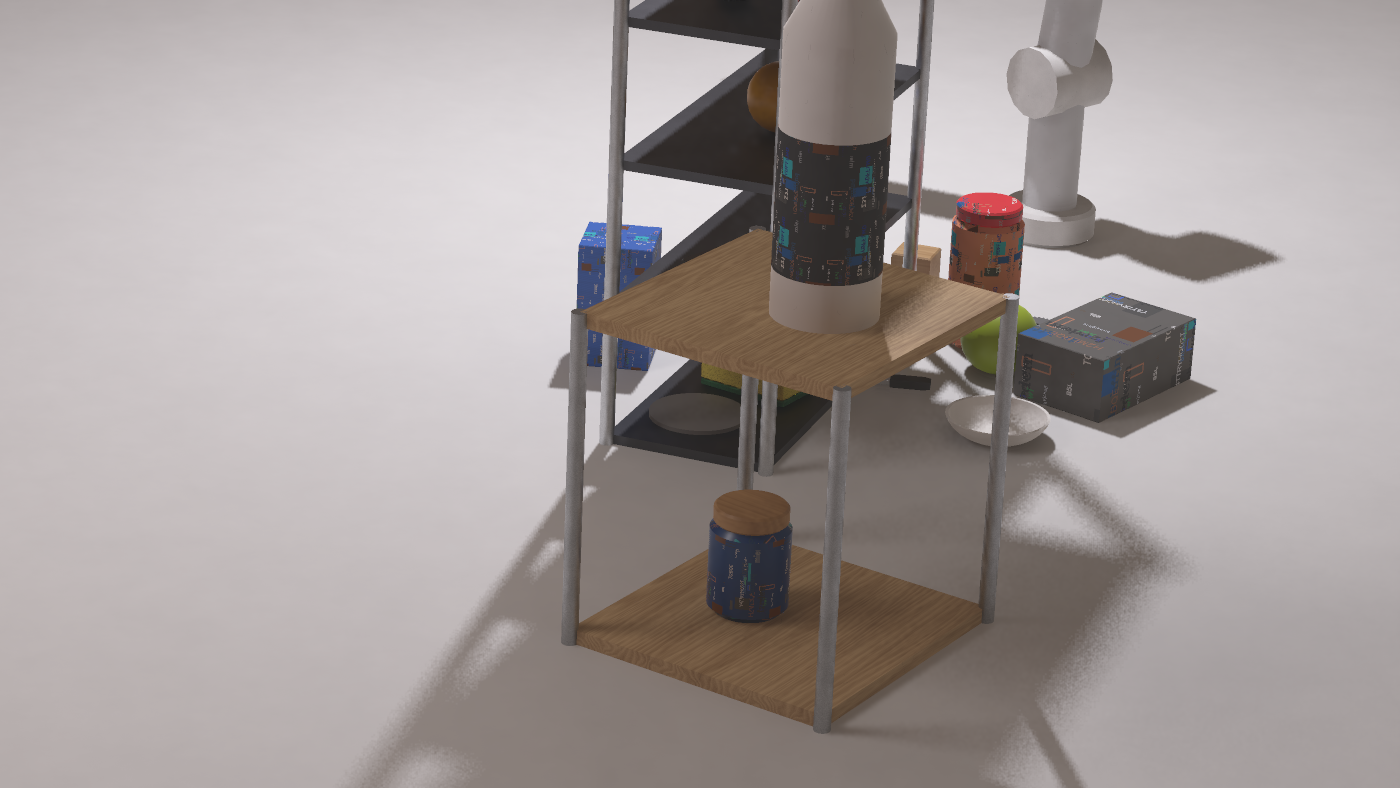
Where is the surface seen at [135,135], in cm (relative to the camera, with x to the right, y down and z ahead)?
(-63.0, -28.9, 422.2)

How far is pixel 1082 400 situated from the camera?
140.38 inches

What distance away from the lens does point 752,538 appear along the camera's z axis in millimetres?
3069

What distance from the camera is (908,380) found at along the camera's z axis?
3618mm

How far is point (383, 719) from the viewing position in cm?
294.4

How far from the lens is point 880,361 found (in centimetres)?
290.2

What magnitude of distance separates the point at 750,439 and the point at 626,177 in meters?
0.97

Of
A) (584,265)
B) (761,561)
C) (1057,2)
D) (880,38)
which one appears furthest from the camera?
(1057,2)

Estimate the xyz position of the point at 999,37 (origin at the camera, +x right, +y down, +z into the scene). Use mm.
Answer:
(373, -444, 4709)

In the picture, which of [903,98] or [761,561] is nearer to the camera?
[761,561]

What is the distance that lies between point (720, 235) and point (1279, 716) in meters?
0.83

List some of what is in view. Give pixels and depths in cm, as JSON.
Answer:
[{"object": "box", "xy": [1104, 357], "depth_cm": 354.4}, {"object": "bowl", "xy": [979, 417], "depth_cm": 354.4}]

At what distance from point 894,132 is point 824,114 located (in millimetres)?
1467

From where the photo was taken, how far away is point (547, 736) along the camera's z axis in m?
2.93

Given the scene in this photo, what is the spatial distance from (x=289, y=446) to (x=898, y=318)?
698 mm

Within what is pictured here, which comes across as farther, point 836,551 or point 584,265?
point 584,265

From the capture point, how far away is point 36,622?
307.6cm

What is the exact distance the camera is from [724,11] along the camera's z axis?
3340 mm
